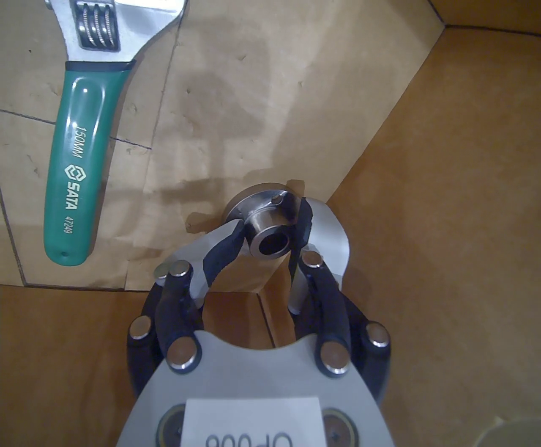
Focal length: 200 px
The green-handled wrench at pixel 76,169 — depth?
82 mm
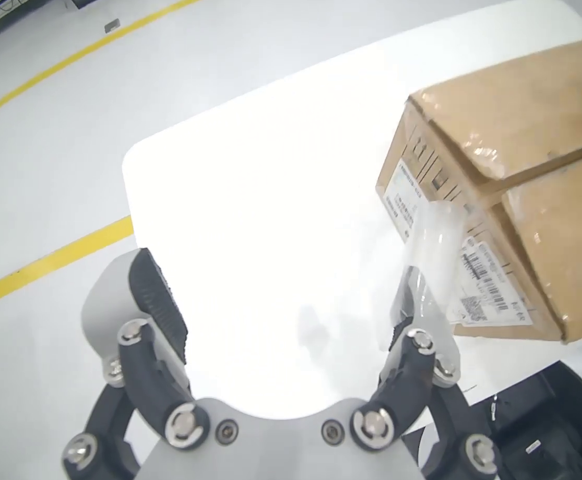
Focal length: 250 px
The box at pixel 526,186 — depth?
198 mm
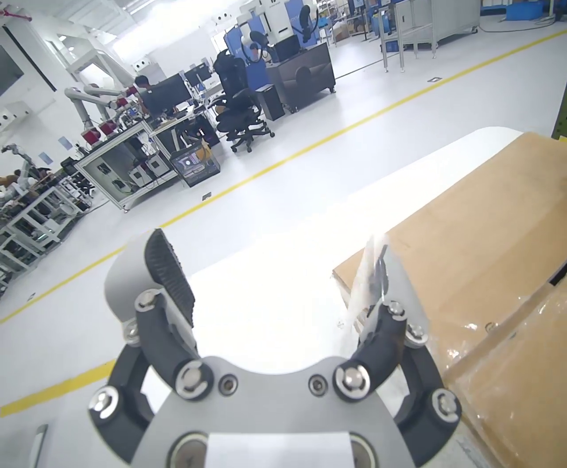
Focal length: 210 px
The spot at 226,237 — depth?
1705 mm
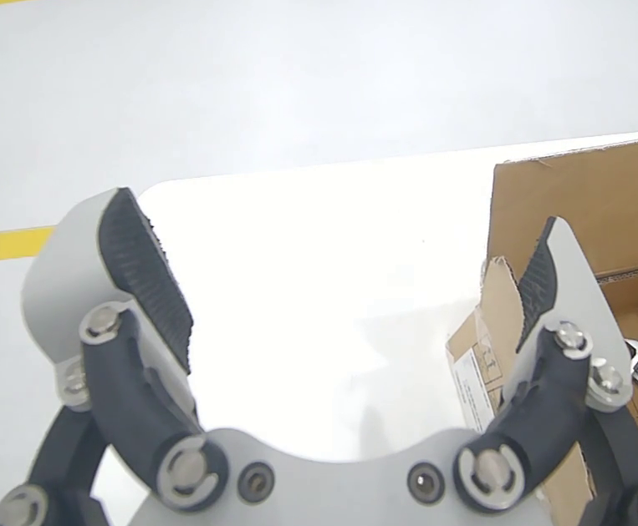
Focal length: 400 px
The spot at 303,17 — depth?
1647 mm
